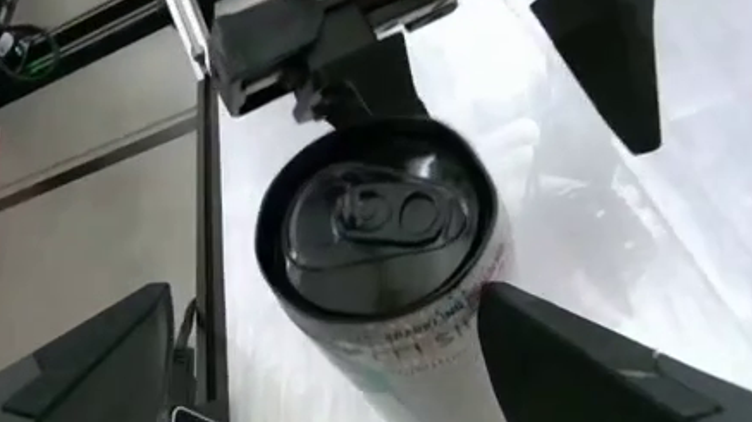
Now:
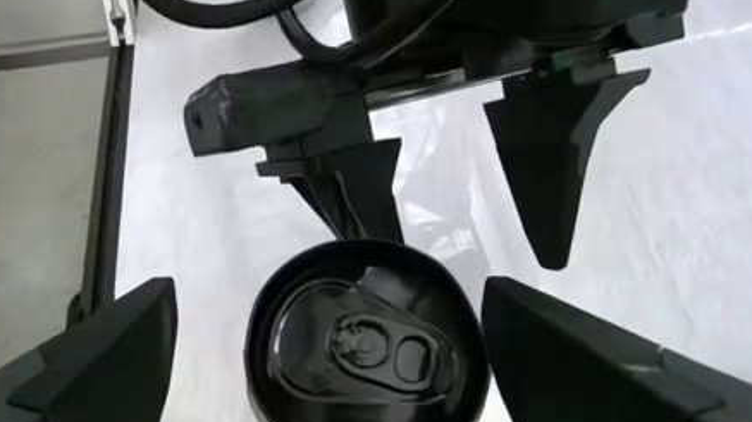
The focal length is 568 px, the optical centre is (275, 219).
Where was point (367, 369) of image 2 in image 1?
[372, 232]
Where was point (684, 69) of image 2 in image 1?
out of view
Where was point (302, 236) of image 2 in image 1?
hidden
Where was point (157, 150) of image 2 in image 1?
[247, 157]
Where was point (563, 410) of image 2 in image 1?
on the gripper
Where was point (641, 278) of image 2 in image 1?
out of view
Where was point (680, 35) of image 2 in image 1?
out of view
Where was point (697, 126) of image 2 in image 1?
out of view
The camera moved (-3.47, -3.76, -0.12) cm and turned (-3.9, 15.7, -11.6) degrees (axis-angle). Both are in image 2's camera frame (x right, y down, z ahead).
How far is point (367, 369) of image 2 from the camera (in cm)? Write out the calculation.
Match in image 1: (372, 232)
Lens distortion: small
With the camera's turn undone = (372, 232) rotated by (3.9, -15.7, 11.6) degrees = (216, 197)
Parallax in y = 197 - 369 = -172 px
Pixels from centre = 197 - 219 = -22 px
Depth = (focal length * move down - pixels from centre * move ahead) / parallax = (568 * (-3.76) - (-22) * (-0.12)) / (-172) = (-2135.68 - 2.64) / (-172) = -2138.32 / (-172) = 12.4 cm
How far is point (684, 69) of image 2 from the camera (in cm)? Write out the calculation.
Match in image 1: out of view, so can't triangulate
Depth by eye ≈ 37.0 cm
